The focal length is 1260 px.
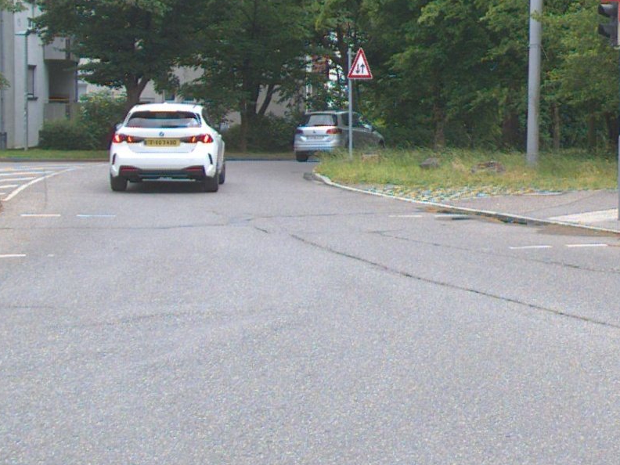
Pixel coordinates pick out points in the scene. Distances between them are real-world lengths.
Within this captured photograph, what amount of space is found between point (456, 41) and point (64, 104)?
119 feet

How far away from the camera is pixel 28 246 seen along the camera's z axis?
1402 cm

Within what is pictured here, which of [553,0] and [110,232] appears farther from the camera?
[553,0]

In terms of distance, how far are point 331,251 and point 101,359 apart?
221 inches

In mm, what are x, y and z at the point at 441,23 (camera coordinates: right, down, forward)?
(3267, -4997, 31448)

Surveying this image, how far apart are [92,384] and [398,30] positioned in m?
26.7

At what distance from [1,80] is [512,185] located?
100 ft

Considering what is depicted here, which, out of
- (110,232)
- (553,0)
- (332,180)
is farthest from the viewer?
(553,0)

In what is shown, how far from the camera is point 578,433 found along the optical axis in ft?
19.1

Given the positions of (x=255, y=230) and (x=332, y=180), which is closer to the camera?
(x=255, y=230)

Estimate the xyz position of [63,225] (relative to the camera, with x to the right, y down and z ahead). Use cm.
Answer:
(-300, -10, 1624)

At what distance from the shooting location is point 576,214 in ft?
57.8

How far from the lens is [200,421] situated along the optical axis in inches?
248

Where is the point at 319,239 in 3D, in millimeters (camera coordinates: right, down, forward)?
(114, 71, 14936)

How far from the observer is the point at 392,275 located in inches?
448

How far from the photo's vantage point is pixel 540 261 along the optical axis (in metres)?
12.6

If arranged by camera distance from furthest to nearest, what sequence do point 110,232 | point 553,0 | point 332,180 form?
point 553,0
point 332,180
point 110,232

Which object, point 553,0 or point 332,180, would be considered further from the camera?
point 553,0

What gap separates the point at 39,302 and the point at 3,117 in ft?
149

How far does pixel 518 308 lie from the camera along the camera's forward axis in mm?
9484

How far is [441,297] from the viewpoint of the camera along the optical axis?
10.1 m

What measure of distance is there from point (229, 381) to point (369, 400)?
902 mm

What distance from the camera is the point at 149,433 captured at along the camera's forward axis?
6177mm
